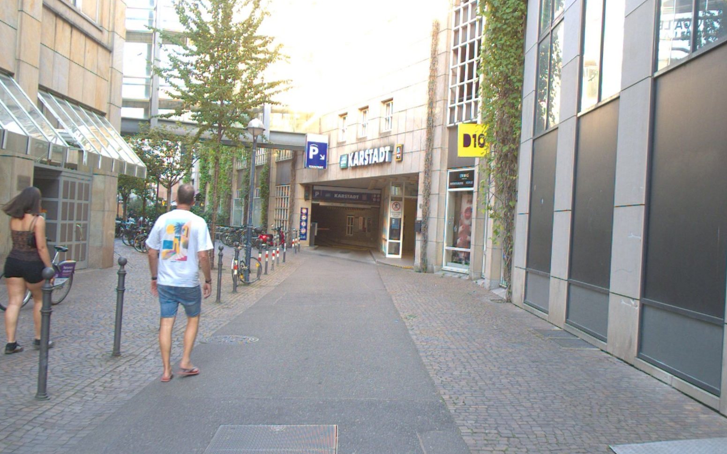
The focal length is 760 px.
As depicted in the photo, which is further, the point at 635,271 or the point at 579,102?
the point at 579,102

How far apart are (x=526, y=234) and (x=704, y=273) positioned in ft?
25.0

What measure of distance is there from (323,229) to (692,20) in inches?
1522

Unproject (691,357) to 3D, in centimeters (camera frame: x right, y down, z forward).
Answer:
(310, 118, 718)

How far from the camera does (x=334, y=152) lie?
3447 cm

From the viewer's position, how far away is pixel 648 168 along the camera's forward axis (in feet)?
27.8

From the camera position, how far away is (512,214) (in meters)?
16.1

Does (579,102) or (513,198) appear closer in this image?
(579,102)

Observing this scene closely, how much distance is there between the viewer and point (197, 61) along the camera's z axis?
903 inches

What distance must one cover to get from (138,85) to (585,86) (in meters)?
29.1

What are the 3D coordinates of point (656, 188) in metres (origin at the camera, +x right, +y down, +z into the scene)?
(3.20, -0.41, 8.28)

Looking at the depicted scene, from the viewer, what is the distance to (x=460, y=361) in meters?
8.64

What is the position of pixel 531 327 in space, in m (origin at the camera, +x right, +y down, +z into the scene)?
(2.58, 1.47, 11.62)

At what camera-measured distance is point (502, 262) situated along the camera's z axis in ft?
62.3

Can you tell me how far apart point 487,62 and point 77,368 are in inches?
442

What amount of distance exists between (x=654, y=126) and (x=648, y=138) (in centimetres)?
16

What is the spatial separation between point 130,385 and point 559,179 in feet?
25.3

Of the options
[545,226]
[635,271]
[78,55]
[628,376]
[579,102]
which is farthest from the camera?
[78,55]

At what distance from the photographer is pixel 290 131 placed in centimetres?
3612

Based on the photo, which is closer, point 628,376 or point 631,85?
point 628,376

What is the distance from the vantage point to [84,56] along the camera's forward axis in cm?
1783

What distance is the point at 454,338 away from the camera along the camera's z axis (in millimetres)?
10282

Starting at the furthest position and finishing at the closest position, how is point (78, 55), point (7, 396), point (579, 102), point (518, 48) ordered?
1. point (78, 55)
2. point (518, 48)
3. point (579, 102)
4. point (7, 396)
